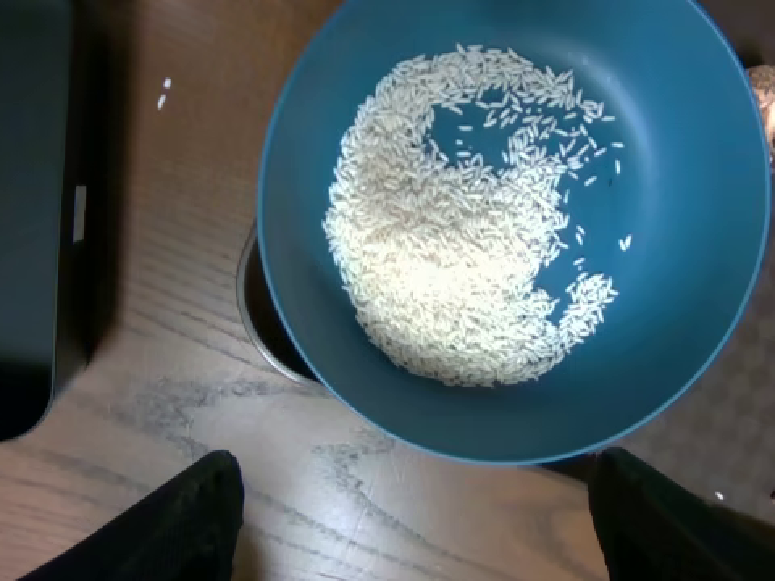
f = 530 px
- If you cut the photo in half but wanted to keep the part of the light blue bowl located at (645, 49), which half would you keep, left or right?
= right
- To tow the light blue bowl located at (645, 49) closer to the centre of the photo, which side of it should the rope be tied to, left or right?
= left
